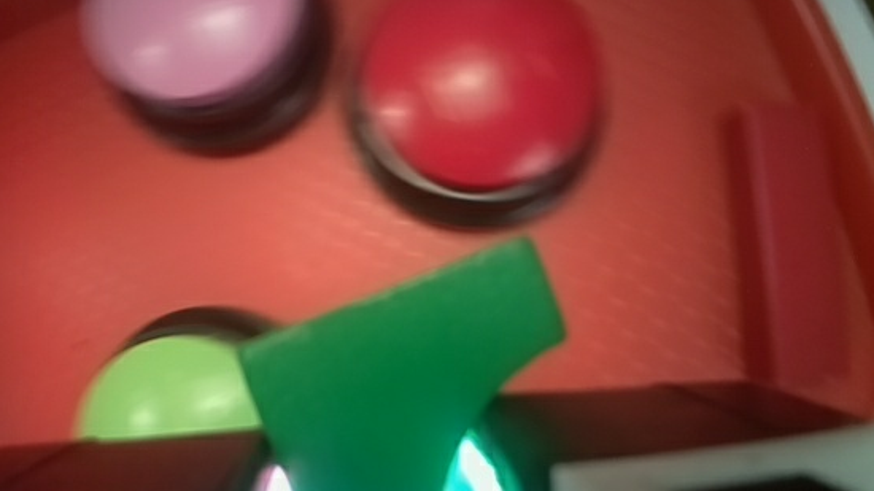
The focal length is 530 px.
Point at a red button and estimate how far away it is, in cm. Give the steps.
Position in the image: (479, 85)
Opposite edges: (361, 75), (599, 75)
Size in pixels = 599 - 361 = 238 px
Physical size ≈ 6.9 cm
Distance = focal length × physical size / size in pixels = 530 × 6.9 / 238 = 15.4 cm
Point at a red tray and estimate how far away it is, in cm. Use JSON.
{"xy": [56, 226], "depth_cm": 19.8}
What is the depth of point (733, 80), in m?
0.177
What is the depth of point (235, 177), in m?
0.191
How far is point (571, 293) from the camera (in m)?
0.179
